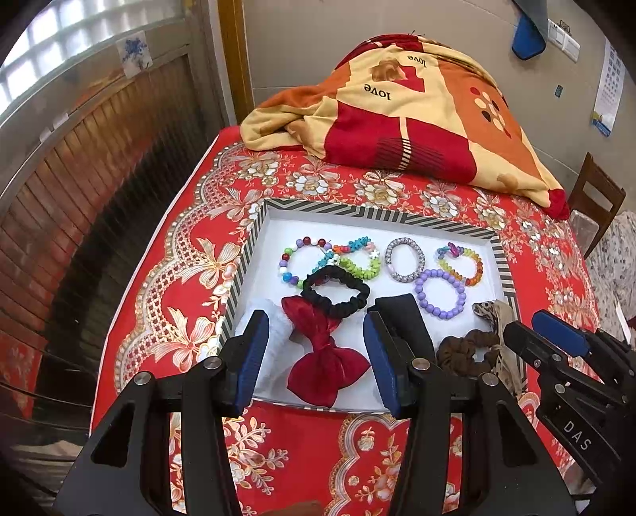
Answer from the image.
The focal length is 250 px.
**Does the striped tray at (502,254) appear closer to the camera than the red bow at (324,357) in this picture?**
no

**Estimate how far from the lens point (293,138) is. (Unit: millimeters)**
approx. 413 millimeters

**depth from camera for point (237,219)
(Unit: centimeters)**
approx. 32.8 centimeters

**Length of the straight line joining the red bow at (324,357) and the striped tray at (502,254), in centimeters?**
approx. 27.1 centimeters

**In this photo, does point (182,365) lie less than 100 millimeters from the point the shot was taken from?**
no

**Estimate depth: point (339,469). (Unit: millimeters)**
approx. 170 millimeters

